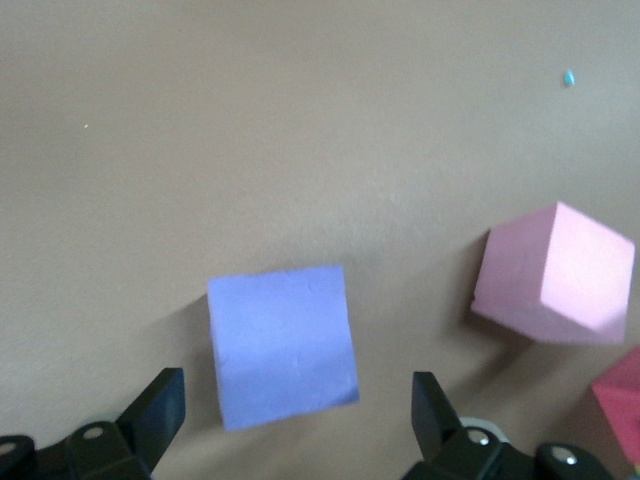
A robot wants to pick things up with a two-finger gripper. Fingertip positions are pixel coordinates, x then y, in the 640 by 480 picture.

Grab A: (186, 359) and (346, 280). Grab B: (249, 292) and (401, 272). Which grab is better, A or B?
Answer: A

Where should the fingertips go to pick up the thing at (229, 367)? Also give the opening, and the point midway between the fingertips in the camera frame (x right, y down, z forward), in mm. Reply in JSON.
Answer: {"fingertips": [[181, 349], [356, 333]], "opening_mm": 87, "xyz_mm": [-24, 48, 192]}

